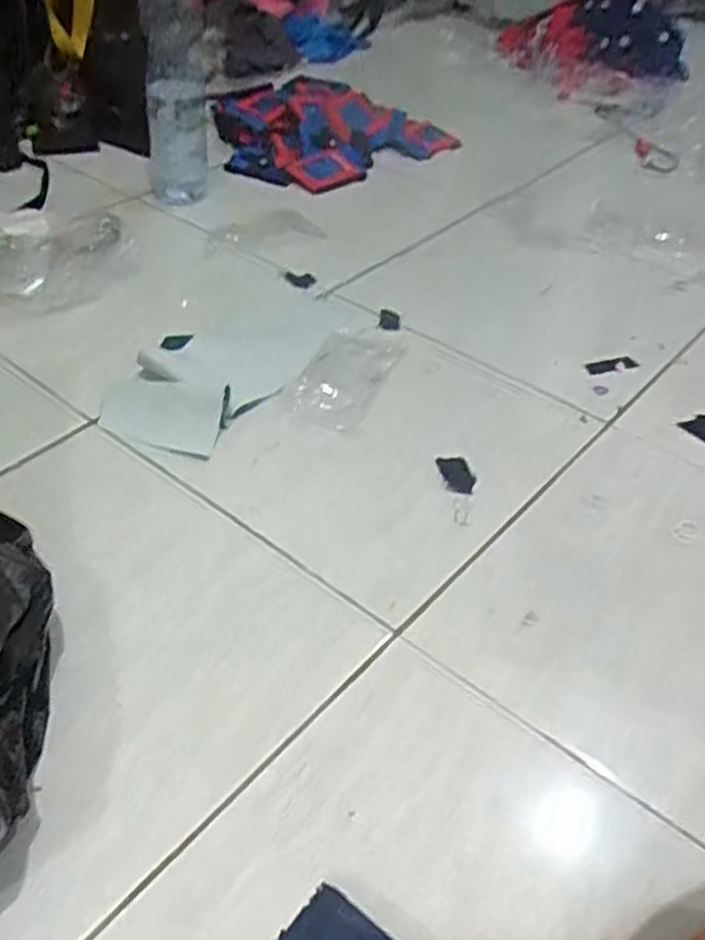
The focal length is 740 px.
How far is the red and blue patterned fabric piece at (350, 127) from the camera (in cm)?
128.3
